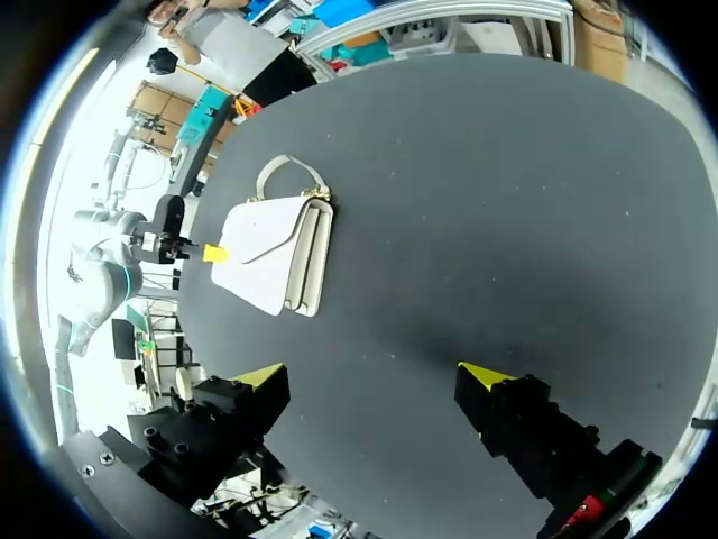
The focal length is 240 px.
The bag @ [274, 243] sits 242 mm from the camera.
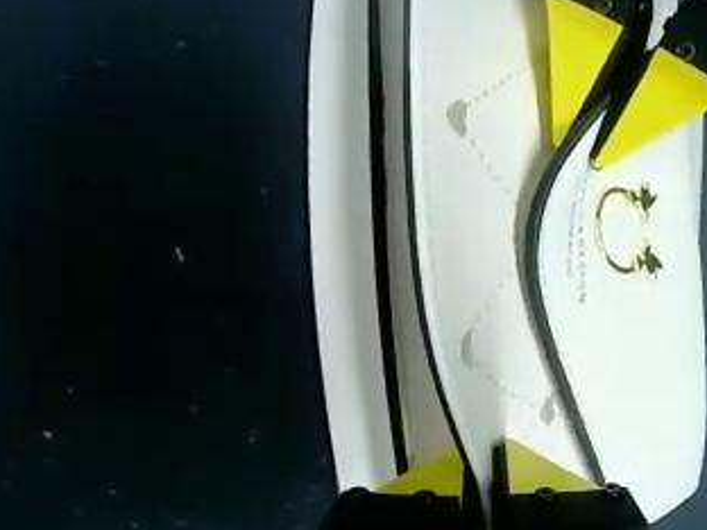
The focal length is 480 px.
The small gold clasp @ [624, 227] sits 123 mm from the camera.
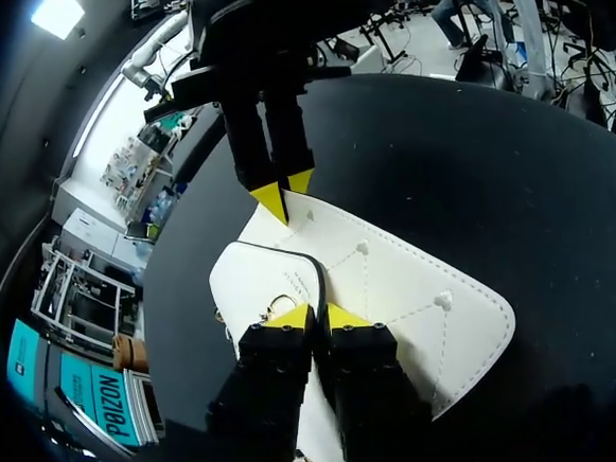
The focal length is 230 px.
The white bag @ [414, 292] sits 87 mm from the camera.
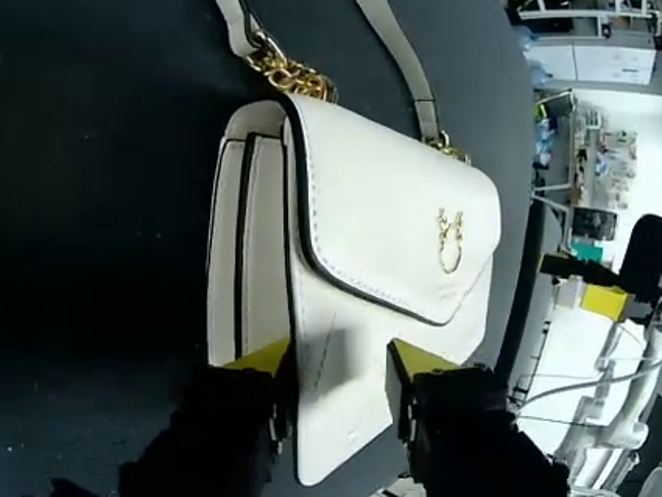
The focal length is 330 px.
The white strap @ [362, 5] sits 151 mm from the camera.
